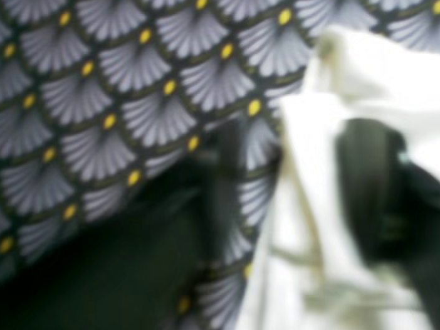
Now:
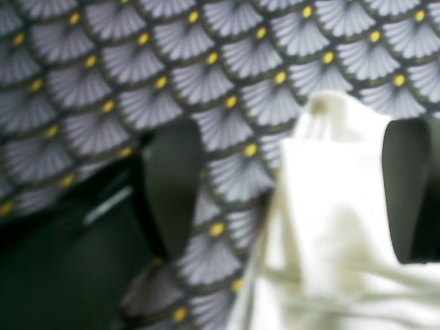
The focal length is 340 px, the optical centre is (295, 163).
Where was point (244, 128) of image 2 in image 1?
[243, 82]
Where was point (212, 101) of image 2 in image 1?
[204, 53]
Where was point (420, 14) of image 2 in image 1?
out of view
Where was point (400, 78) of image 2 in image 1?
out of view
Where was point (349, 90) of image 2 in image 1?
[373, 25]
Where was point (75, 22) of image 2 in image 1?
out of view
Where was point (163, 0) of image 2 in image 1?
out of view
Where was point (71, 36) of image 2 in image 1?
out of view
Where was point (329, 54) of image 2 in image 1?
out of view
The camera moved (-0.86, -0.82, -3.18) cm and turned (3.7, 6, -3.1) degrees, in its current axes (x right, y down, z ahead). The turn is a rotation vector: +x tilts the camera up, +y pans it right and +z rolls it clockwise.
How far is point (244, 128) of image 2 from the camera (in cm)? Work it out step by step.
In image 1: (243, 82)
Lens distortion: small
With the camera's turn undone = (243, 82) rotated by (-3.7, -6, 3.1) degrees = (211, 100)
Shift in x = 211 − 244 = -33 px
Pixels from centre = 211 − 295 = -84 px
Depth = (focal length × move right − pixels from centre × move ahead) ÷ shift = (340 × (-0.86) − (-84) × (-3.18)) ÷ (-33) = (-292.4 − 267.12) ÷ (-33) = -559.52 ÷ (-33) = 17.0 cm
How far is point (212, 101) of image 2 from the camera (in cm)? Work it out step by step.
In image 1: (204, 53)
Lens distortion: small
With the camera's turn undone = (204, 53) rotated by (-3.7, -6, 3.1) degrees = (172, 68)
Shift in x = 172 − 212 = -40 px
Pixels from centre = 172 − 295 = -123 px
Depth = (focal length × move right − pixels from centre × move ahead) ÷ shift = (340 × (-0.86) − (-123) × (-3.18)) ÷ (-40) = (-292.4 − 391.14) ÷ (-40) = -683.54 ÷ (-40) = 17.1 cm
